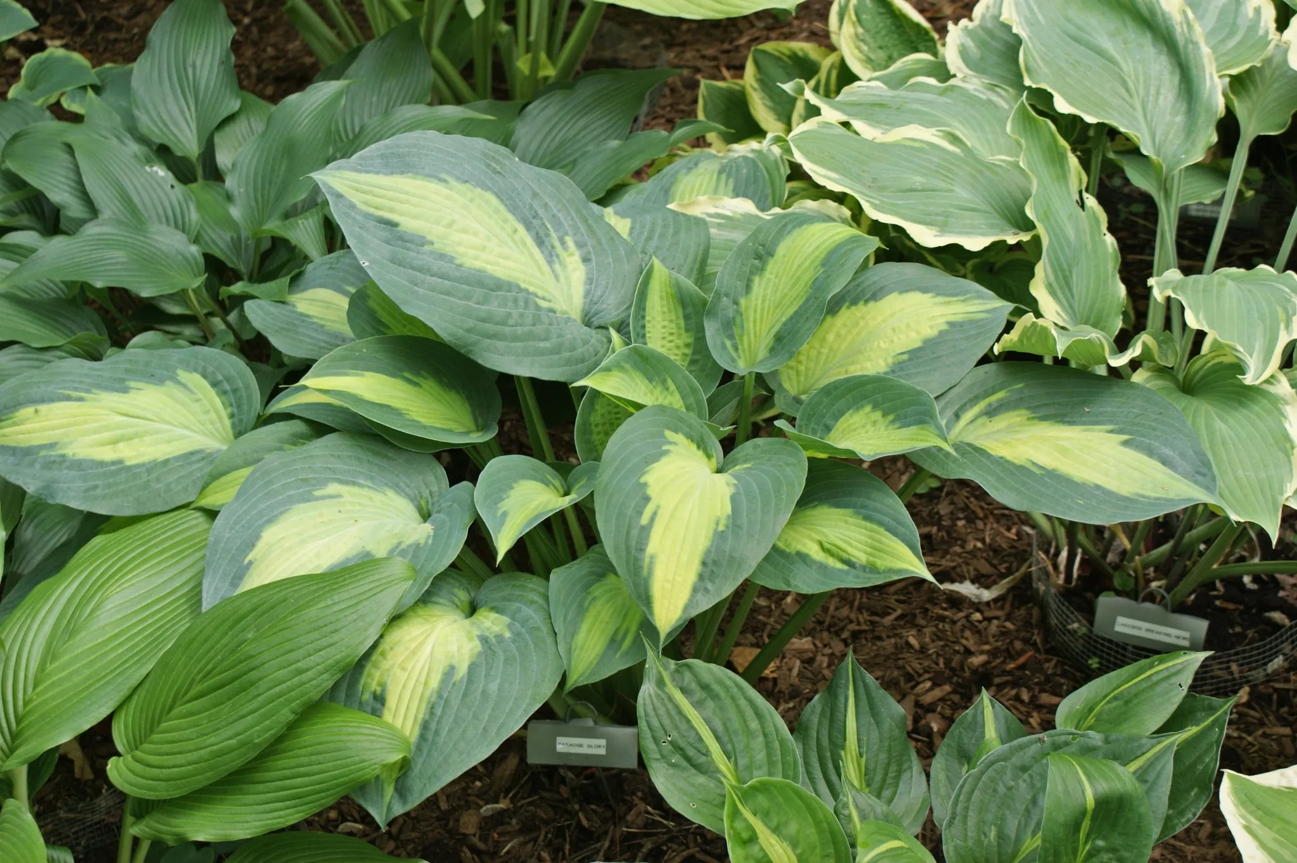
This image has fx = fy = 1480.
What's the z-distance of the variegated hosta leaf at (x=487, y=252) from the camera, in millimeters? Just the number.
1064

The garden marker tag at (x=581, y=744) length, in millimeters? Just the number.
83

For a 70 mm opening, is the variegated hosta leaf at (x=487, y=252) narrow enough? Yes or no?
No

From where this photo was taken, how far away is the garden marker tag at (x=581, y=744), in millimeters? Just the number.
1093

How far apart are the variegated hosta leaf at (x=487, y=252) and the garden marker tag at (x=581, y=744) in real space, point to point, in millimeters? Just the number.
367

